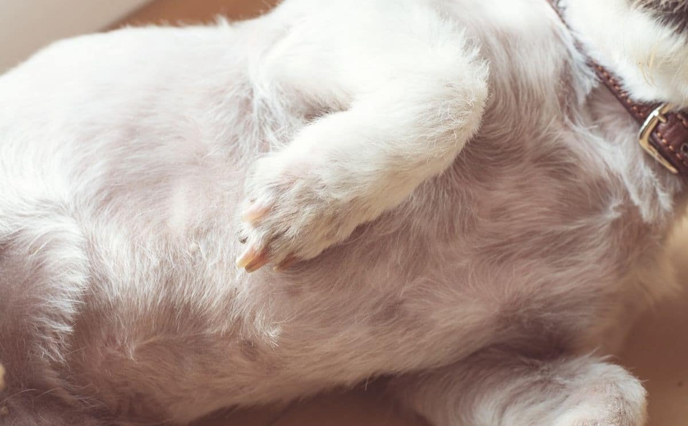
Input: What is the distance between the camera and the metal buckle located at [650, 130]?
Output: Depth: 0.415 m.
